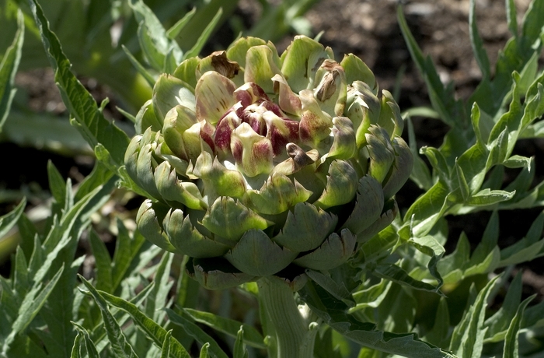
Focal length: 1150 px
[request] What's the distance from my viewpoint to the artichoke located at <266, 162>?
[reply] about 43.4 centimetres
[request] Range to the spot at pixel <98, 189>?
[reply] about 55.7 centimetres
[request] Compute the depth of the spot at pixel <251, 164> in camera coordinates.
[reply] about 43.5 centimetres
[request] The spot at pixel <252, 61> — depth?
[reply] about 46.7 centimetres
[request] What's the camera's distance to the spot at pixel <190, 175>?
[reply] about 44.1 centimetres
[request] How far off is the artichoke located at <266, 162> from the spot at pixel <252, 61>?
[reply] about 5.3 centimetres
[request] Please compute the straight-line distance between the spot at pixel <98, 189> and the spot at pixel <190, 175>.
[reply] about 12.7 centimetres
